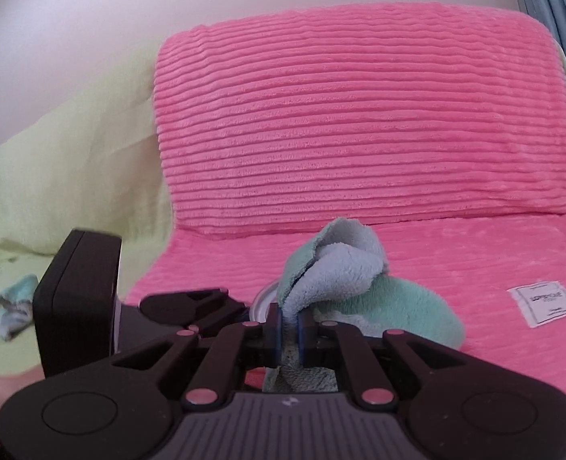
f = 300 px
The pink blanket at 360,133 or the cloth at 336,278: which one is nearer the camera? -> The cloth.
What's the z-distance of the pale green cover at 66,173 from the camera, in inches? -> ~26.1 inches.
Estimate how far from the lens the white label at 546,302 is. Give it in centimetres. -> ~23.4 centimetres.
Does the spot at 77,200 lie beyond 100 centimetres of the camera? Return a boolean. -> False
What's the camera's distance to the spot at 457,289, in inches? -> ~12.1 inches.
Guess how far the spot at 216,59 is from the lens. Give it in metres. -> ~0.503 metres.
